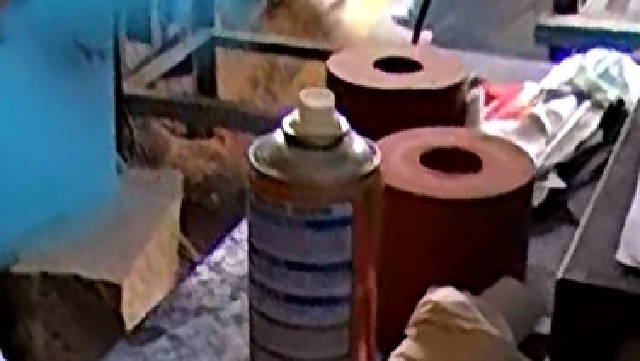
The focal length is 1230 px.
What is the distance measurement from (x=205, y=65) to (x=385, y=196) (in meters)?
1.82

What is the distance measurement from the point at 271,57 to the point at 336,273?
80.19 inches

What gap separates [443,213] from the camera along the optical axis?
2.158 feet

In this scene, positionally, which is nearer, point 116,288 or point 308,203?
point 308,203

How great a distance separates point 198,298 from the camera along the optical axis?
0.77m

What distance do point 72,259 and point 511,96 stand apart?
0.89 m

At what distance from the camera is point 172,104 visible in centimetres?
244.4

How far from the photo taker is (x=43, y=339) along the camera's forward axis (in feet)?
5.64

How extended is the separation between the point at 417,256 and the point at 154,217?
1179mm

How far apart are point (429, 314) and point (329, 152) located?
0.11 meters

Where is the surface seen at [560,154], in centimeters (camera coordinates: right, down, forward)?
(18.9, -2.1, 95.9)

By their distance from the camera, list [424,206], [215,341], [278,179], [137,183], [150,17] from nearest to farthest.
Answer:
[278,179], [424,206], [215,341], [137,183], [150,17]

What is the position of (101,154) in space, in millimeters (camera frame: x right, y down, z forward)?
(-287, -34, 1646)

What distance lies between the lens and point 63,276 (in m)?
1.69

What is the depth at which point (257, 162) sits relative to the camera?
572mm

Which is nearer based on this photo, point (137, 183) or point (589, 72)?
point (589, 72)

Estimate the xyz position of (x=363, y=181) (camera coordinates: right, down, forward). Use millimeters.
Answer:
(20, 0, 564)

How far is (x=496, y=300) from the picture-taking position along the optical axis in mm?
677

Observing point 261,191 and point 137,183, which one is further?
point 137,183

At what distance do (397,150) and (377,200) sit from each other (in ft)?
0.51

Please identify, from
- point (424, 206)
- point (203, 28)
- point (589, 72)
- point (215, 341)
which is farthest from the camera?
point (203, 28)

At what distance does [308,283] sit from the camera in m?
0.60

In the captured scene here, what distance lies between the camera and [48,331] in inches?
67.53
